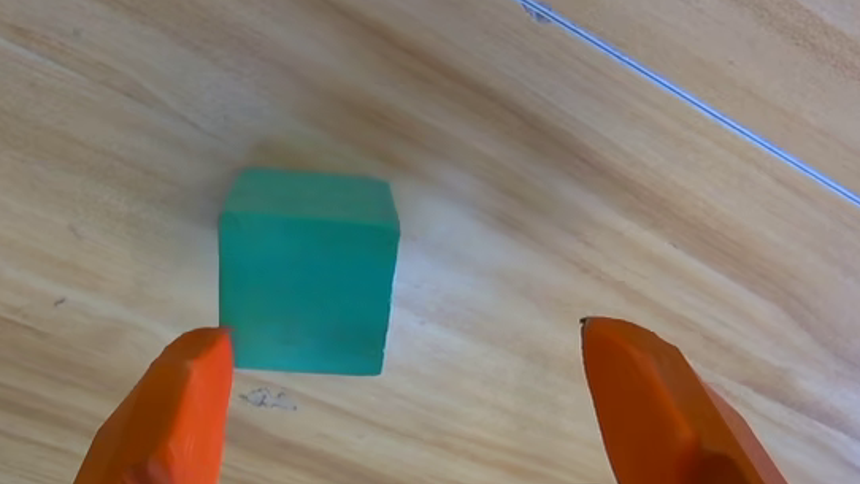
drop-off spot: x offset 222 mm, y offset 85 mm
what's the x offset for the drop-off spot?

222 mm

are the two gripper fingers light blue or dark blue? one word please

orange

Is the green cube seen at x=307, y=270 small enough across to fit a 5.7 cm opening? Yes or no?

yes

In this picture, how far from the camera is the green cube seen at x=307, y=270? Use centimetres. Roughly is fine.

roughly 15 cm

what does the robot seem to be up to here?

probably picking up a block

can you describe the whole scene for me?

a teal block sits on a light wood-grain surface, seen from above. two orange gripper fingers come in from the bottom, with the left one right by the block. a thin blue line runs diagonally across the top right.

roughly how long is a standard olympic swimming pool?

50 metres

